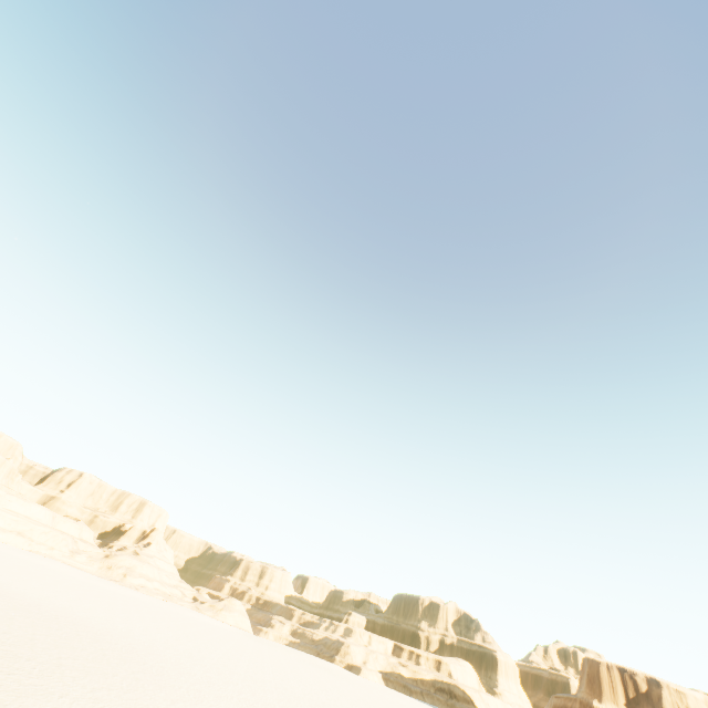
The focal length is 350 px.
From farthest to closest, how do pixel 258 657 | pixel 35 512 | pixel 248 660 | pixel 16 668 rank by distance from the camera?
pixel 35 512
pixel 258 657
pixel 248 660
pixel 16 668

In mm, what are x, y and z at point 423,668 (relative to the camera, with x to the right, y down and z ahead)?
(15063, 68569, 77125)

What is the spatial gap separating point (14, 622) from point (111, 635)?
25.5 feet

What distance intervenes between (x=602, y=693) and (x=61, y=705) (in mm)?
83673

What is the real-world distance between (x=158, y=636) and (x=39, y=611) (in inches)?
464

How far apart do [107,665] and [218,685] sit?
304 inches

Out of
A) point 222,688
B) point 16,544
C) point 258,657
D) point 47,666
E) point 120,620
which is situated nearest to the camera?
point 47,666

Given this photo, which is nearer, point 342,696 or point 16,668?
point 16,668

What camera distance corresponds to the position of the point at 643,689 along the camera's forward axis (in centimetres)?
5838

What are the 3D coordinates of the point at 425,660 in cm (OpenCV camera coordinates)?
(1591, 6845, 7894)

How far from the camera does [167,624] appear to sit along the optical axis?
42.1 metres

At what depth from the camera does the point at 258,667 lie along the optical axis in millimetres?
35156

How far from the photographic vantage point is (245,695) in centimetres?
2142

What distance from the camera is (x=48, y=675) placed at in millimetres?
12891

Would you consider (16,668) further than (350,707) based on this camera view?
No

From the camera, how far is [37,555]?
205 feet

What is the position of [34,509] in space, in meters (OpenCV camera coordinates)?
(-71.62, 34.88, 79.44)

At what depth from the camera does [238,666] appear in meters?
31.2

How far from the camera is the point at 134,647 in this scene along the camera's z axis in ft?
74.9

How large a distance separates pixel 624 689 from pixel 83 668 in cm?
8338

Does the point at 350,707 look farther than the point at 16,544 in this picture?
No

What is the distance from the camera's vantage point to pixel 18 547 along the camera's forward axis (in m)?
70.0

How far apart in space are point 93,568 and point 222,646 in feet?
188
